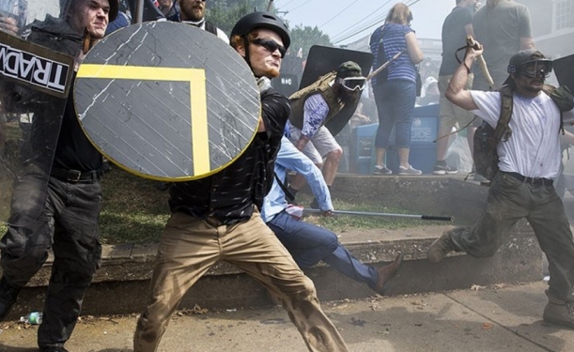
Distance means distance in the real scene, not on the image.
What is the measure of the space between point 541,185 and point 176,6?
3680mm

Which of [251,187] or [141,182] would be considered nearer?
[251,187]

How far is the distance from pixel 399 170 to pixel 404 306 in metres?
2.64

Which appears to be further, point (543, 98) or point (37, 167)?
point (543, 98)

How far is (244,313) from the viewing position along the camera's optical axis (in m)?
3.55

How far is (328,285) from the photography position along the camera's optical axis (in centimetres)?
380

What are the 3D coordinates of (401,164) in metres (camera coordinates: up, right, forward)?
(0.13, 1.36, 6.10)

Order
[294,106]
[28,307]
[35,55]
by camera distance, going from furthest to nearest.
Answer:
1. [294,106]
2. [28,307]
3. [35,55]

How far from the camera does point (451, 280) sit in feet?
13.5

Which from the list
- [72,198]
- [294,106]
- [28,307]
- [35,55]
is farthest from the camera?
[294,106]

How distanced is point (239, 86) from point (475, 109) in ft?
7.00

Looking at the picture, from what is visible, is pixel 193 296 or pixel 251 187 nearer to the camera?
pixel 251 187

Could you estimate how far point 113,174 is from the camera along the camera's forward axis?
17.1ft

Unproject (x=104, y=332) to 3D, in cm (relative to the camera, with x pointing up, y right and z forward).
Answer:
(-95, -111, 312)

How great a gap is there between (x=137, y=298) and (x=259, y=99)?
1.89 m

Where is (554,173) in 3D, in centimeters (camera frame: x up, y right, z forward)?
(2, 184, 353)

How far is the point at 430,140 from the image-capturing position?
24.9 ft

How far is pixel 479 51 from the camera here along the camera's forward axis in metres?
3.58

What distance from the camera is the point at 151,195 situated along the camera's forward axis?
15.7 ft

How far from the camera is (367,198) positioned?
18.2 feet

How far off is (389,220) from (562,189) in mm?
3196

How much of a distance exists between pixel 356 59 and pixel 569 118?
2.34 metres

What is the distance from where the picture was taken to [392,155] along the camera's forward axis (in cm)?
712
